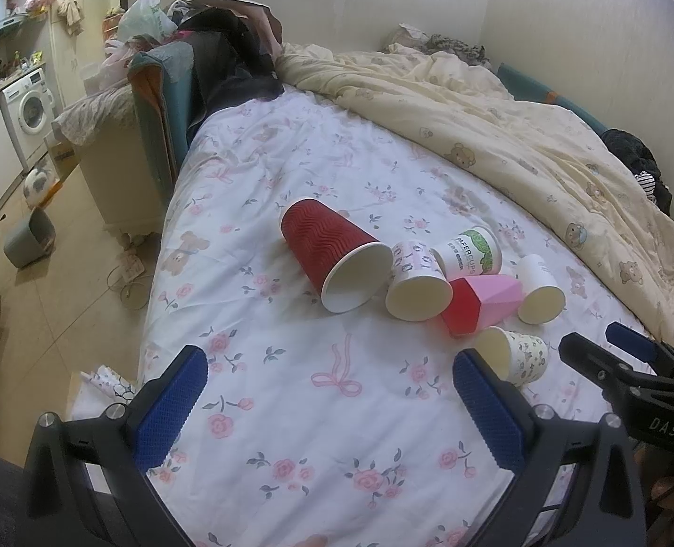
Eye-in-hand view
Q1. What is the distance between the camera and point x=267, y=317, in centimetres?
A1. 28.7 centimetres

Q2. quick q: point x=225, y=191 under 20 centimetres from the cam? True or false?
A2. false

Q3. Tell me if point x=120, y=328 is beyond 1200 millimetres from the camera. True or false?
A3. false

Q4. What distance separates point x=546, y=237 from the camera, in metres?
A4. 0.436 metres

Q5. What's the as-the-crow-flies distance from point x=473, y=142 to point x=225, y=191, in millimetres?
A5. 486 millimetres

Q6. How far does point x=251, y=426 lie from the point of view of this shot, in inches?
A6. 8.1 inches

